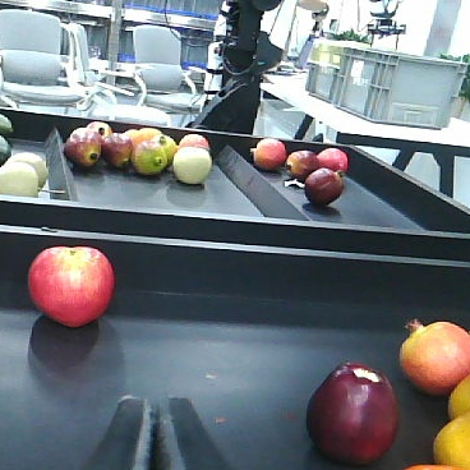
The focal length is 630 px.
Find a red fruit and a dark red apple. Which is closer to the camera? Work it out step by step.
Red fruit: pixel (439, 351), depth ≈ 66.1 cm
Dark red apple: pixel (354, 408), depth ≈ 53.5 cm
Compare the depths: 53.5 < 66.1
Closer to the camera: dark red apple
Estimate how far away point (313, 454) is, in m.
0.572
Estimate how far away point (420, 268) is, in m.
0.880
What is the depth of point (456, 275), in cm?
89.1
